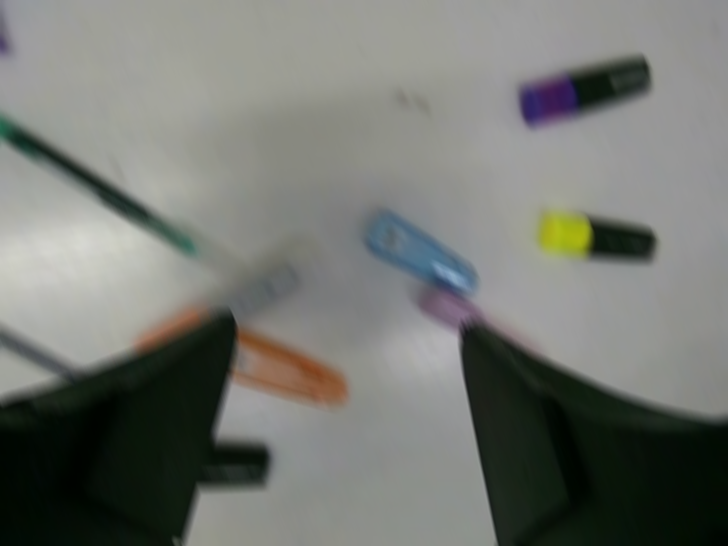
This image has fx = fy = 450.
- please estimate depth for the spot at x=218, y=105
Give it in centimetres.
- Looks like 24.4 cm.
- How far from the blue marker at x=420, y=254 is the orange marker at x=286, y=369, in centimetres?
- Around 10.9 cm.
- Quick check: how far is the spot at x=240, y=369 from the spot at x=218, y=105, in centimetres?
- 14.9 cm or so.
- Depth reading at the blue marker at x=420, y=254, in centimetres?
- The depth is 28.2 cm.
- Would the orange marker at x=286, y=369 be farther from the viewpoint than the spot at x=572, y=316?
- No.
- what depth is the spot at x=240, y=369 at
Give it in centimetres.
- It's roughly 26.1 cm from the lens.
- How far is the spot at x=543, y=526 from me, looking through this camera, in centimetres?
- 8.1 cm, roughly.
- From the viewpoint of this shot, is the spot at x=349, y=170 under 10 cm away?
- No.
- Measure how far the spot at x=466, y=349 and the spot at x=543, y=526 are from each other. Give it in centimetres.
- ~6.2 cm
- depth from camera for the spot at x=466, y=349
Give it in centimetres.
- Estimated at 13.8 cm.
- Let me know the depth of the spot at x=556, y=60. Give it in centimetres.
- Its depth is about 30.3 cm.
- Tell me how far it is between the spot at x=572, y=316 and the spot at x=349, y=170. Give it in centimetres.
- Estimated: 20.9 cm.
